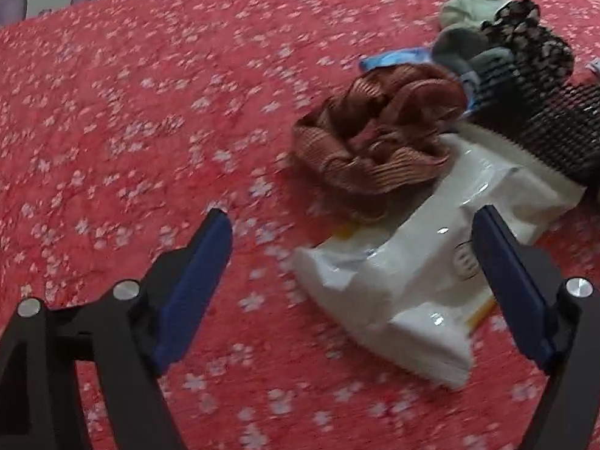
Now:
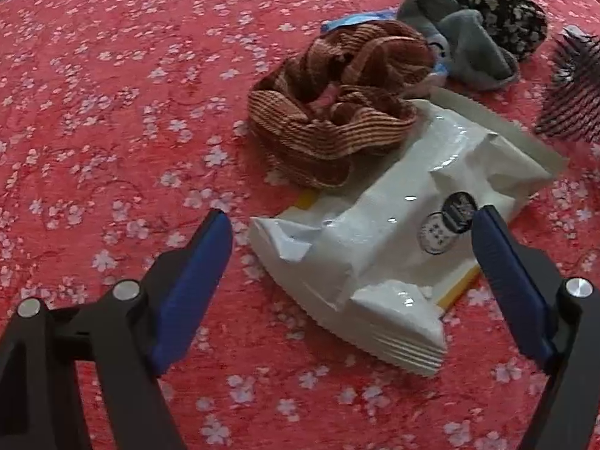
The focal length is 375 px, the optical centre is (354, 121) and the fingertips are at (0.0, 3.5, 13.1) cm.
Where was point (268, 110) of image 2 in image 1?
[312, 147]
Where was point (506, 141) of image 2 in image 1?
[528, 172]
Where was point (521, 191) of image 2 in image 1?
[541, 219]
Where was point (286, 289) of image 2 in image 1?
[328, 313]
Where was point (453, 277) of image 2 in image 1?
[480, 298]
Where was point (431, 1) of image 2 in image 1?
[464, 39]
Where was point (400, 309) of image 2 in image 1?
[431, 329]
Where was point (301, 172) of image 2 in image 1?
[342, 205]
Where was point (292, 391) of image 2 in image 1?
[327, 404]
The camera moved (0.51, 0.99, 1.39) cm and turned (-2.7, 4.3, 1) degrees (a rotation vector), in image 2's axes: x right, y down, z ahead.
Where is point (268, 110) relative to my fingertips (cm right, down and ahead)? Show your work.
In image 1: (312, 147)
Lens distortion: small
Corrected for the turn = (312, 147) rotated by (2.7, -4.3, -1) degrees = (284, 130)
Disparity in y = 130 - 110 = 20 px
Pixels from centre = 130 - 121 = 9 px
Depth = (focal length * move down - pixels from centre * move ahead) / disparity = (375 * 0.99 - 9 * 1.39) / 20 = (371.25 - 12.51) / 20 = 358.74 / 20 = 17.9 cm
Right of the camera = (x - centre x) * depth / focal length = (268 - 354) * 17.9 / 375 = -4.1 cm
Down from the camera = (y - centre y) * depth / focal length = (110 - 121) * 17.9 / 375 = -0.5 cm
Offset = (right, down, depth) - fingertips = (-4.1, -0.5, 17.9) - (0.0, 3.5, 13.1) = (-4.1, -4.0, 4.8) cm
Between the fingers? no
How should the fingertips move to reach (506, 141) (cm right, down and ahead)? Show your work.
In image 1: (528, 172)
Lens distortion: too large to triangulate
Estimated depth ~ 16.4 cm
Right of the camera ~ 7.0 cm
Down from the camera ~ 0.9 cm
Offset = (right, down, depth) - fingertips = (7.0, 0.9, 16.4) - (0.0, 3.5, 13.1) = (7.0, -2.6, 3.3) cm
Between the fingers? no
